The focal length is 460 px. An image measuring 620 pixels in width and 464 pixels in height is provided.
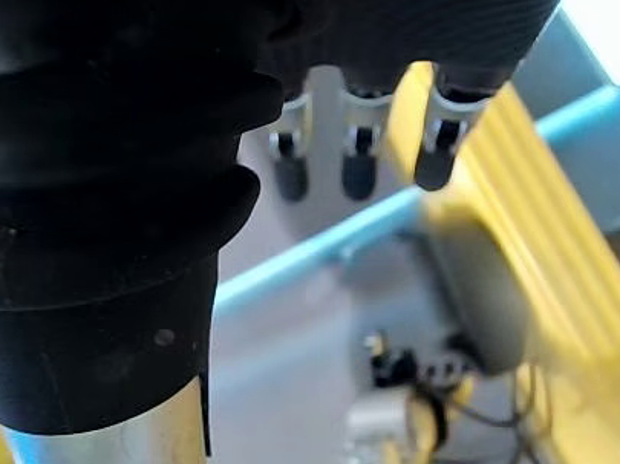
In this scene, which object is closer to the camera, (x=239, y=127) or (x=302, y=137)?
(x=239, y=127)

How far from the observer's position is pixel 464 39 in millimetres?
92

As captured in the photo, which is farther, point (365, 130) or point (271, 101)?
point (365, 130)

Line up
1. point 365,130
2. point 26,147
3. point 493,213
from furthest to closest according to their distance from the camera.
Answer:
point 493,213
point 365,130
point 26,147

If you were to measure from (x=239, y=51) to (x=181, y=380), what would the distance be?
0.193 feet

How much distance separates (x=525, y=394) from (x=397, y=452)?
0.240 m

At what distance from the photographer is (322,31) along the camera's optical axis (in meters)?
0.085

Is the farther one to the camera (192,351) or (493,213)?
(493,213)

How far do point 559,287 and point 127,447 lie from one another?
451 mm

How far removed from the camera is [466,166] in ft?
1.535

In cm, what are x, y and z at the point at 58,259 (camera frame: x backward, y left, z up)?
(-6.1, 3.3, -0.4)

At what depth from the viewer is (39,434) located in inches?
3.17

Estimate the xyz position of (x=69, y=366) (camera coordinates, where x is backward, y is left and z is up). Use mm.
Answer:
(-74, 39, -22)

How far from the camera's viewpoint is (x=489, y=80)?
0.124 metres

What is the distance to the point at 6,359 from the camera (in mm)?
72

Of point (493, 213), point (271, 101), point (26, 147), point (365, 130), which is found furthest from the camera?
point (493, 213)

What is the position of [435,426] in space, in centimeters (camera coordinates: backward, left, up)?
(-48.4, -13.1, -20.4)

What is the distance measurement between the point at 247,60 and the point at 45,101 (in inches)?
1.10

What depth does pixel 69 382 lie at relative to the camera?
75 millimetres

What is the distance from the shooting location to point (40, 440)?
8.1 centimetres

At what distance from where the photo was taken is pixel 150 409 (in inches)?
3.32

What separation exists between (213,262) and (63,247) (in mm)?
27
